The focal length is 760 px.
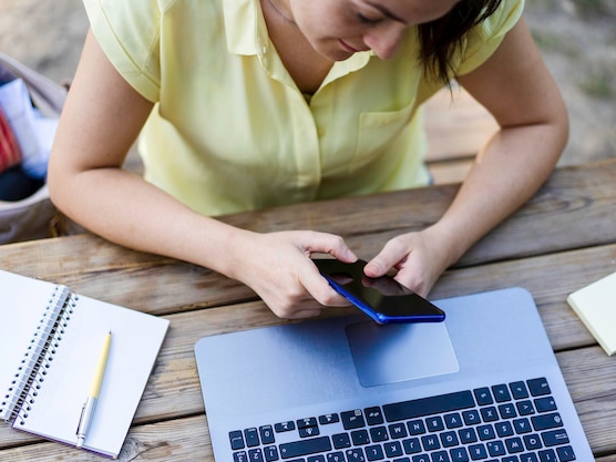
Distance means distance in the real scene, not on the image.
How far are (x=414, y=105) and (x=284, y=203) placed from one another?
0.87ft

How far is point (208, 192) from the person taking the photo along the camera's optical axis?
1.29 metres

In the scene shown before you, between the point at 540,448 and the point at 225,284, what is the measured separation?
1.51 feet

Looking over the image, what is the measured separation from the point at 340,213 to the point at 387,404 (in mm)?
300

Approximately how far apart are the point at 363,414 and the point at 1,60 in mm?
886

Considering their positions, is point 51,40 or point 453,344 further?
point 51,40

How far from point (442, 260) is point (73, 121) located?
0.53 meters

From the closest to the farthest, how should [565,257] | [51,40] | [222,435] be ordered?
[222,435] < [565,257] < [51,40]

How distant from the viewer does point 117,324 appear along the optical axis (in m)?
0.99

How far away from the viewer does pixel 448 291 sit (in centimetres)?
107

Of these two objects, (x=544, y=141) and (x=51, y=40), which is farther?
(x=51, y=40)

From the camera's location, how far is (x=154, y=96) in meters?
1.03

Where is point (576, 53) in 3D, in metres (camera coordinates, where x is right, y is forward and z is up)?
(0.81, 2.29, 0.53)

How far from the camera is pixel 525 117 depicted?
119 centimetres

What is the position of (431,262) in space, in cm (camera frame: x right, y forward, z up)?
(17, 103, -4)

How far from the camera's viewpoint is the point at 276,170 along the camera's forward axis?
116 centimetres

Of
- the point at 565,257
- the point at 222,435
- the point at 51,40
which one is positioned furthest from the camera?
the point at 51,40

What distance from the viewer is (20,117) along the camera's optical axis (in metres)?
1.32

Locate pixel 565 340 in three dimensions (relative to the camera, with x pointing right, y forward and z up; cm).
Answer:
(35, 104, -15)

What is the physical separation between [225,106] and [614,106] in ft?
5.15

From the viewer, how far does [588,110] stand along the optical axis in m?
2.22

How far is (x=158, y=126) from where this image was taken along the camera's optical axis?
1.25 metres
